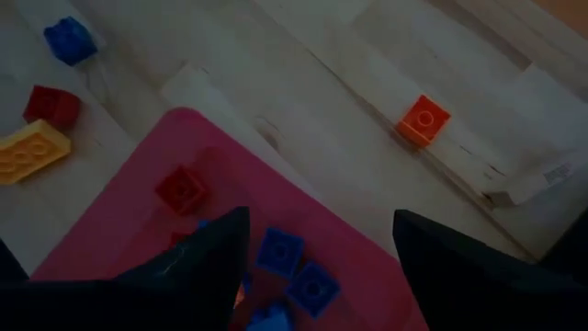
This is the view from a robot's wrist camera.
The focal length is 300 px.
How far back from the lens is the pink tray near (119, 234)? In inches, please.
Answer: 10.7 in
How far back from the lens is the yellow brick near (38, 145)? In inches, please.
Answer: 10.4 in
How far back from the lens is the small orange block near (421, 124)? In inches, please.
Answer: 9.8 in
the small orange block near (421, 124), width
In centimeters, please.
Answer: 3.0 cm
